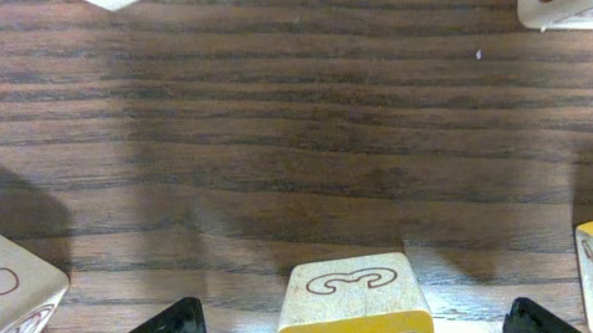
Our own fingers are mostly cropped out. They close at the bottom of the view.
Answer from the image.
**Question:** fingers to the cube @ [356, 332] how far
Give it in mm. No need to be exact.
**Answer:** Roughly 22 mm.

